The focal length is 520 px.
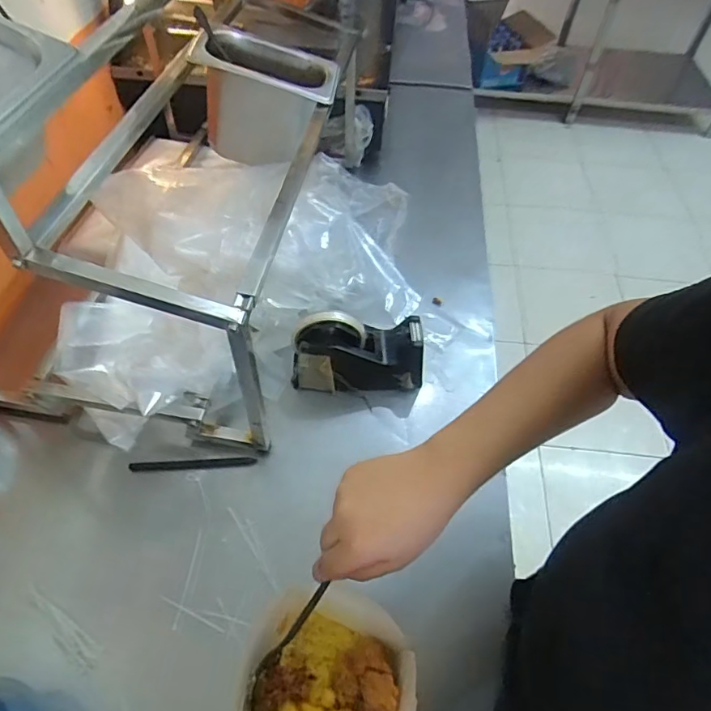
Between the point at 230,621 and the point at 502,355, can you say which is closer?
the point at 230,621

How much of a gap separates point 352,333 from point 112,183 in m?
0.341

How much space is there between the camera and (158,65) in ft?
2.925

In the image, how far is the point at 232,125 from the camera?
659 mm

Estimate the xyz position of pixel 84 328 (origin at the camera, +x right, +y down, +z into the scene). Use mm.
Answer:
(-316, -32, 605)

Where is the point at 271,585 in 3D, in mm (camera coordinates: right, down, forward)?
(-82, 225, 508)

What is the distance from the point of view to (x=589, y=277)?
2112mm

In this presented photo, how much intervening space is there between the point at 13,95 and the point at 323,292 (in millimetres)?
350

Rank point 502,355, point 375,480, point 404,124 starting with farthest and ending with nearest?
point 502,355 → point 404,124 → point 375,480

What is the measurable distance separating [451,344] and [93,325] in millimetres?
455

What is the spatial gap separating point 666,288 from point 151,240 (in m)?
2.151

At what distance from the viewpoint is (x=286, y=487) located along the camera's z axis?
568 mm

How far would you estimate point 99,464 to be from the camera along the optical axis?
830 millimetres

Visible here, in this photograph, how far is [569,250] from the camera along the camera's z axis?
7.088 ft

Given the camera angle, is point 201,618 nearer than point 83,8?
Yes

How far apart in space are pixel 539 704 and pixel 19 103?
602mm

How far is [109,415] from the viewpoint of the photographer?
59.5 cm

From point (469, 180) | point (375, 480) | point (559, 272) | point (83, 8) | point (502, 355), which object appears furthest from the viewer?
point (559, 272)

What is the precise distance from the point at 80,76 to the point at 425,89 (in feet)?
3.063

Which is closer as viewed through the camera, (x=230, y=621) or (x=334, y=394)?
(x=230, y=621)

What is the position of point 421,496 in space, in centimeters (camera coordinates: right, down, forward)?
(4.5, 9.7, 35.6)

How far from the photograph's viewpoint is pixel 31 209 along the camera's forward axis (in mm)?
773

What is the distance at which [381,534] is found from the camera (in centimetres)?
33.9
